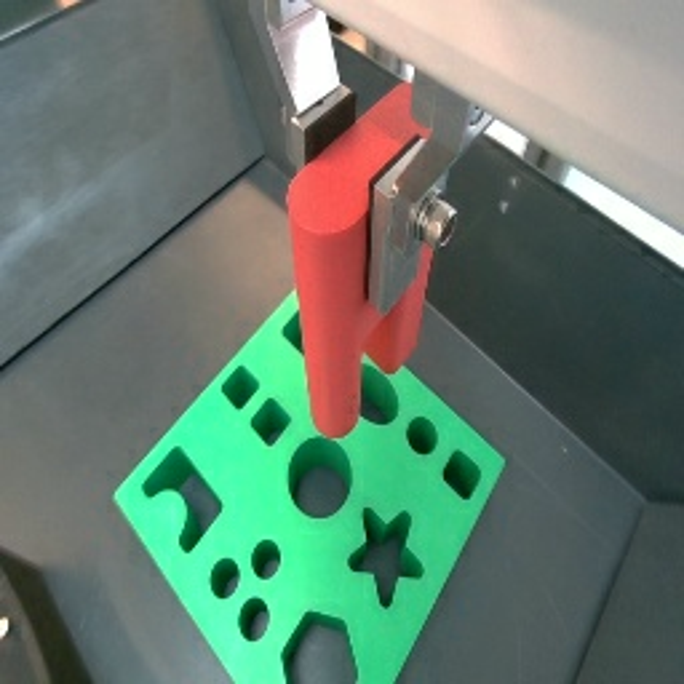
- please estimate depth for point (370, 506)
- About 33.2 cm.
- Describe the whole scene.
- A metal gripper holds a red, curved piece above a green board with cut-outs of many shapes, including a star and several round holes. The board lies on a dark grey surface with sloping or upright panels around it.
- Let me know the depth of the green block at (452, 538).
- 32.2 cm or so.
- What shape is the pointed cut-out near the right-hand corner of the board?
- A five-pointed star
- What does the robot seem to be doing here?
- It seems to be fitting a held piece into a matching hole in a board.
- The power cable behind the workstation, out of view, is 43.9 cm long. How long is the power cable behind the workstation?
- The power cable is 43.9 cm long.
